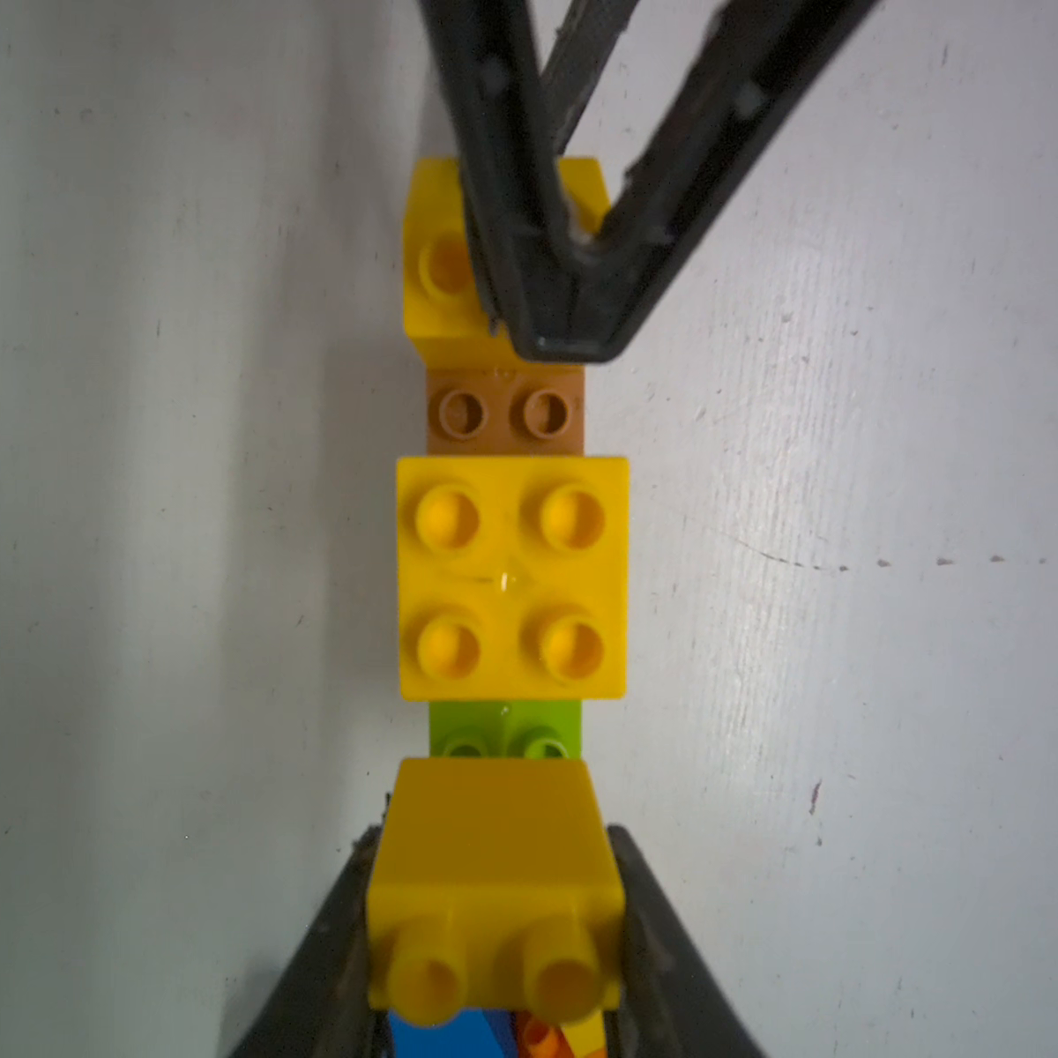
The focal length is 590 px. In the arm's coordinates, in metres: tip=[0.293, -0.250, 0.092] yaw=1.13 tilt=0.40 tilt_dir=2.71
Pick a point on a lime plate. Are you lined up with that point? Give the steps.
Lime plate: pixel (503, 727)
Spot straight below the gripper: (499, 858)
Gap right in the picture ≈ 0.001 m
Gap up in the picture ≈ 0.015 m
Picture right, in the arm's axes = (cos(yaw), sin(yaw)) = (cos(1.13), sin(1.13)) = (0.427, 0.904)
Picture up, in the arm's axes = (-sin(yaw), cos(yaw)) = (-0.904, 0.427)
Move = gap right × picture right + gap up × picture up = 0.001 × (0.427, 0.904) + 0.015 × (-0.904, 0.427) = (-0.013, 0.007) m
Target = tip + move = (0.293, -0.250) + (-0.013, 0.007) = (0.280, -0.243) m
Length of the move = √((-0.013)² + 0.007²) = 0.015 m
Lined up (within 0.02 m)? 0.015 < 0.02, so yes
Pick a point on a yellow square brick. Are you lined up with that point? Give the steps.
Yellow square brick: pixel (513, 578)
Spot straight below the gripper: (499, 858)
Gap right in the picture ≈ 0.003 m
Gap up in the picture ≈ 0.043 m
Picture right, in the arm's axes = (cos(yaw), sin(yaw)) = (cos(1.13), sin(1.13)) = (0.427, 0.904)
Picture up, in the arm's axes = (-sin(yaw), cos(yaw)) = (-0.904, 0.427)
Move = gap right × picture right + gap up × picture up = 0.003 × (0.427, 0.904) + 0.043 × (-0.904, 0.427) = (-0.038, 0.021) m
Target = tip + move = (0.293, -0.250) + (-0.038, 0.021) = (0.255, -0.229) m
Length of the move = √((-0.038)² + 0.021²) = 0.043 m
Lined up (within 0.02 m)? 0.043 ≥ 0.02, so no
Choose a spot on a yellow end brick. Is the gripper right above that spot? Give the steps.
Yellow end brick: pixel (491, 879)
Spot straight below the gripper: (499, 858)
Gap right in the picture ≈ 0.000 m
Gap up in the picture ≈ 0.012 m, ignoring height (the point only appears below the landing spot because of the viewpoint)
Picture right, in the arm's axes = (cos(yaw), sin(yaw)) = (cos(1.13), sin(1.13)) = (0.427, 0.904)
Picture up, in the arm's axes = (-sin(yaw), cos(yaw)) = (-0.904, 0.427)
Move = gap right × picture right + gap up × picture up = 0.000 × (0.427, 0.904) + 0.012 × (-0.904, 0.427) = (-0.011, 0.005) m
Target = tip + move = (0.293, -0.250) + (-0.011, 0.005) = (0.282, -0.245) m
Length of the move = √((-0.011)² + 0.005²) = 0.012 m
Lined up (within 0.02 m)? 0.012 < 0.02, so yes
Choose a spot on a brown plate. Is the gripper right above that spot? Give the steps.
Brown plate: pixel (503, 411)
Spot straight below the gripper: (499, 858)
Gap right in the picture ≈ 0.002 m
Gap up in the picture ≈ 0.067 m
Picture right, in the arm's axes = (cos(yaw), sin(yaw)) = (cos(1.13), sin(1.13)) = (0.427, 0.904)
Picture up, in the arm's axes = (-sin(yaw), cos(yaw)) = (-0.904, 0.427)
Move = gap right × picture right + gap up × picture up = 0.002 × (0.427, 0.904) + 0.067 × (-0.904, 0.427) = (-0.060, 0.030) m
Target = tip + move = (0.293, -0.250) + (-0.060, 0.030) = (0.233, -0.220) m
Length of the move = √((-0.060)² + 0.030²) = 0.067 m
Lined up (within 0.02 m)? 0.067 ≥ 0.02, so no
